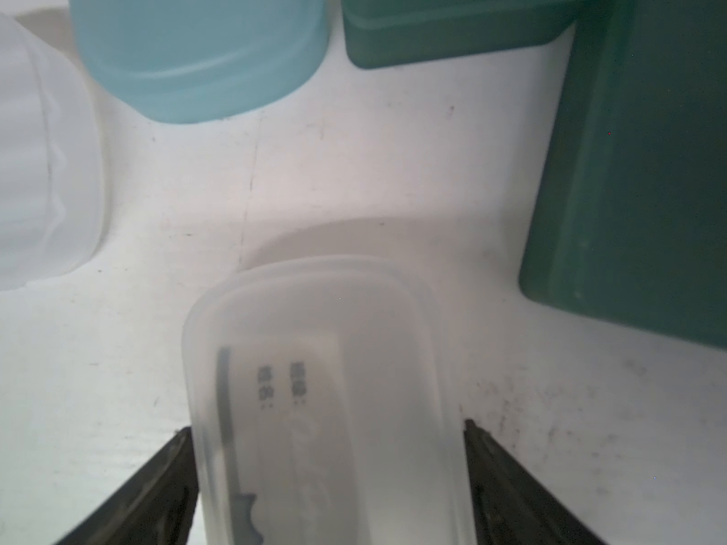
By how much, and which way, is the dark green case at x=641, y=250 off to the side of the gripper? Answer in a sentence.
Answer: The sideways correction needed to align the end effector with the dark green case at x=641, y=250 is 0.067 meters right.
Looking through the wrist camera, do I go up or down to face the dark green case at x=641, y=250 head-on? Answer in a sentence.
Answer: The gripper, to aim squarely at the dark green case at x=641, y=250, must move in the image up.
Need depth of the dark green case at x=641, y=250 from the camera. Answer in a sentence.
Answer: The estimated depth of the dark green case at x=641, y=250 from the camera is 0.069 meters.
